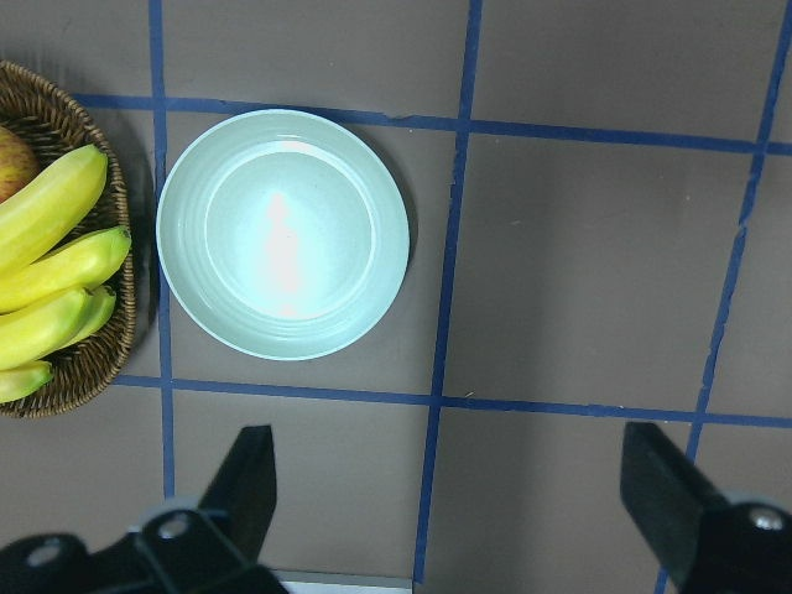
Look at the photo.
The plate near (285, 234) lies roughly 341 millimetres from the fingertips.
